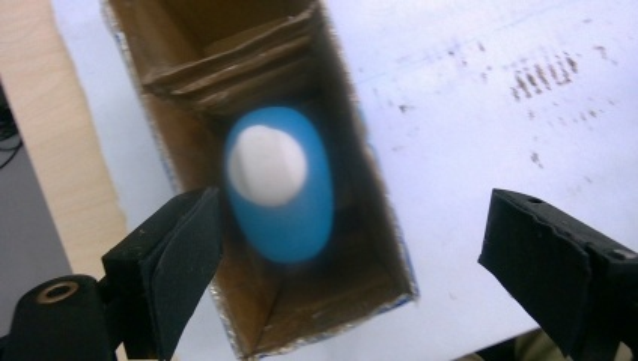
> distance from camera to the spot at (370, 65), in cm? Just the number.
33.2
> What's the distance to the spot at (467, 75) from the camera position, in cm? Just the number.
33.2
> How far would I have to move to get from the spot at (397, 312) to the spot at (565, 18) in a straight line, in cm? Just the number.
34.6
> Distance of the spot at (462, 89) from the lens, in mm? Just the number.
332
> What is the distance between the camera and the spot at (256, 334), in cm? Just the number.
18.9
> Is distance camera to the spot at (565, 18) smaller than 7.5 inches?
No
